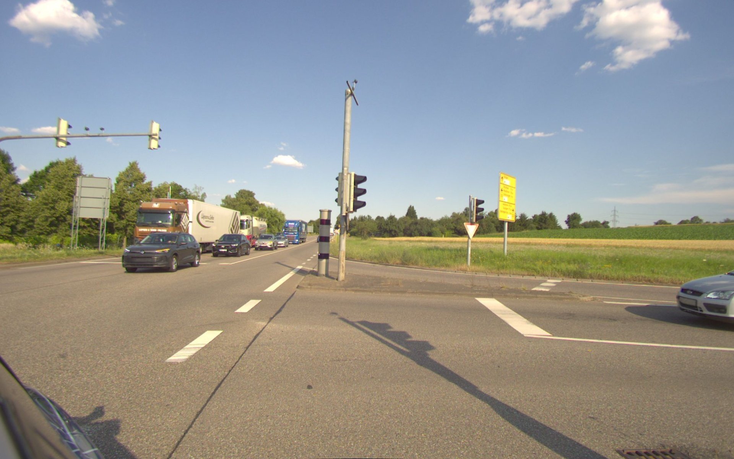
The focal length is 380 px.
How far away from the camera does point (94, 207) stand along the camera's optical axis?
26982 mm

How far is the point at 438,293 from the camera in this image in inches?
406

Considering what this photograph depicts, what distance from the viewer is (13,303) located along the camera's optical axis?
857 centimetres

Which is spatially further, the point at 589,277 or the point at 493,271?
the point at 493,271

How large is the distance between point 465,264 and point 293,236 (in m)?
45.5

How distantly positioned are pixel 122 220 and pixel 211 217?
62.2 ft

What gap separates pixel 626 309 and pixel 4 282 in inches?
714

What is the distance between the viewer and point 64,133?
16.4m

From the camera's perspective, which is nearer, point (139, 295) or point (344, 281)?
point (139, 295)

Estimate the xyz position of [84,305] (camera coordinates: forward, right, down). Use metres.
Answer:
(8.45, -6.14, 1.66)

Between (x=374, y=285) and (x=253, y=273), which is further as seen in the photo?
(x=253, y=273)

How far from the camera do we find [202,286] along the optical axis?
1213 centimetres

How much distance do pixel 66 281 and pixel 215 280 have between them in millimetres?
4771

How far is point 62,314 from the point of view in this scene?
24.4 feet

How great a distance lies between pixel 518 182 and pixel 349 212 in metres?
14.3

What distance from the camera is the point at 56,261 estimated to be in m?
20.0

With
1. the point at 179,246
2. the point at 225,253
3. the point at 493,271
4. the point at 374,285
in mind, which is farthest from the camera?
the point at 225,253

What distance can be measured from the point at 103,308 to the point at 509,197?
18991mm

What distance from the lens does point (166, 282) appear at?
1308cm

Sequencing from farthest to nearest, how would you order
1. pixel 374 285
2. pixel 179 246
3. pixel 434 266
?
pixel 434 266 > pixel 179 246 > pixel 374 285

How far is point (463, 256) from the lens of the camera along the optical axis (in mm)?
21661

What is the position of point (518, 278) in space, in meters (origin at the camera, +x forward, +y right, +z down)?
(16.26, 6.71, 2.08)

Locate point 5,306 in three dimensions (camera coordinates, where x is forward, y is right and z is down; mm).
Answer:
(8184, -7643, 1640)
